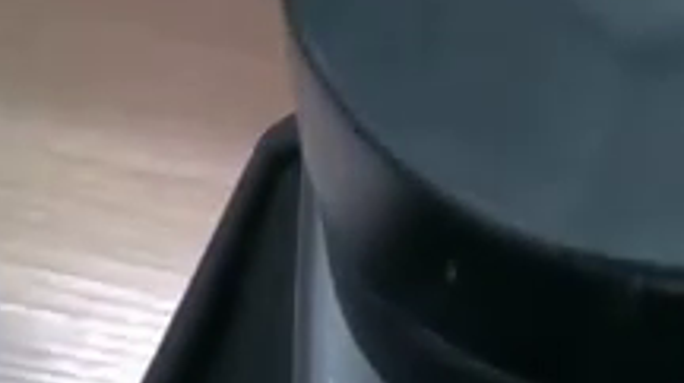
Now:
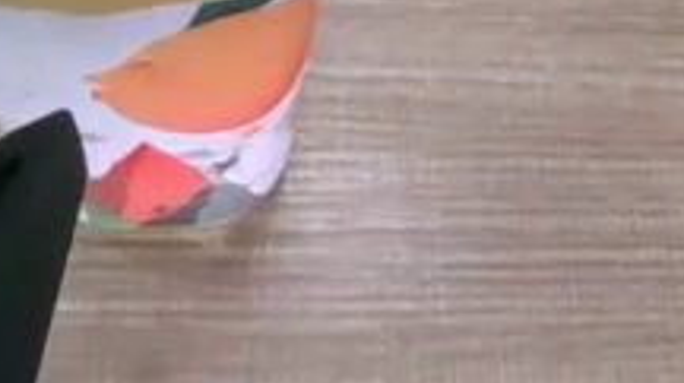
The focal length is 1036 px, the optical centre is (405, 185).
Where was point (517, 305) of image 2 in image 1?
out of view
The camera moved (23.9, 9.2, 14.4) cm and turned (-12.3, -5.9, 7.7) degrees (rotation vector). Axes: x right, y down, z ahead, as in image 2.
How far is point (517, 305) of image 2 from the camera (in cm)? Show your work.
In image 1: out of view, so can't triangulate
Estimated depth ≈ 26.6 cm
